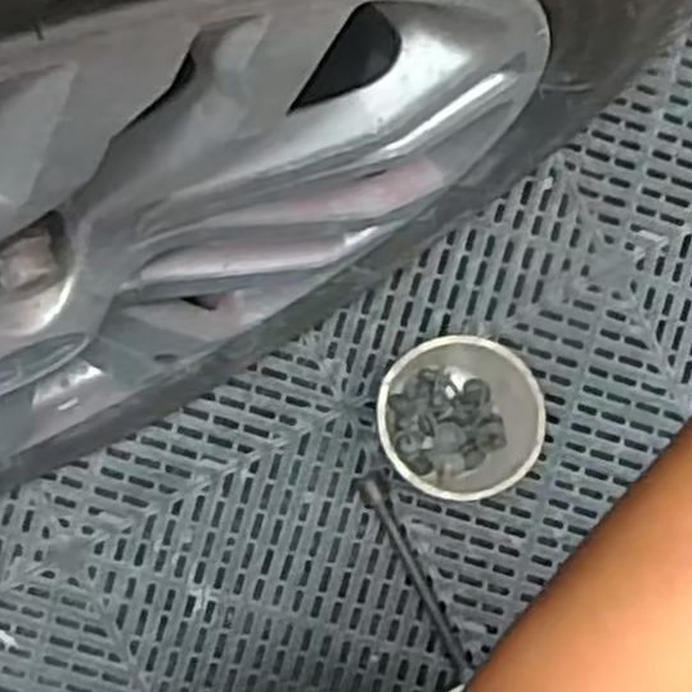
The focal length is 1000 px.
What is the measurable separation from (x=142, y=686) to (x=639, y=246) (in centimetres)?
43.2

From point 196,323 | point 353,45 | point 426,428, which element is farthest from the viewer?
point 426,428

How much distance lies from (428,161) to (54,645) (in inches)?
15.76

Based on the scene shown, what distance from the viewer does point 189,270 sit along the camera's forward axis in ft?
1.36

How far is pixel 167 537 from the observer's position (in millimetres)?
627

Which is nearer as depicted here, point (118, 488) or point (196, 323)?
point (196, 323)

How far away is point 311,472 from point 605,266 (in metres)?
0.23

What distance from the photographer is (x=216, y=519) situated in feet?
2.07

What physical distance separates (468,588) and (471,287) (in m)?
0.20

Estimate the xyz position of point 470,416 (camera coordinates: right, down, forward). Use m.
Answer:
(0.079, 0.045, 0.628)

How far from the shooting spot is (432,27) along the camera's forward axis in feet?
0.95

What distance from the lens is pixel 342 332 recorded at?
2.126ft

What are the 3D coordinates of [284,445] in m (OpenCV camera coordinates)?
(-0.039, 0.065, 0.639)

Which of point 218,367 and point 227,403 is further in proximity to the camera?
point 227,403

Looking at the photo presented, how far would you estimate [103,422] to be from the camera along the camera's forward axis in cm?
57.0

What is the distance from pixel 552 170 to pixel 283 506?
281mm

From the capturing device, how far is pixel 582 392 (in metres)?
0.66

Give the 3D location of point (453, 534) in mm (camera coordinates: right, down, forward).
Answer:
(70, 123, 640)

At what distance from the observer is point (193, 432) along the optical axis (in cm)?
63.6

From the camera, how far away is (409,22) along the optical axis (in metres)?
0.29

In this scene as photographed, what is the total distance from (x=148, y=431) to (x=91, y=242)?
329 millimetres

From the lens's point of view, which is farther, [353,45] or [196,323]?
[196,323]

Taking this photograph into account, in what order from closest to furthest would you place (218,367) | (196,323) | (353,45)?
(353,45) → (196,323) → (218,367)
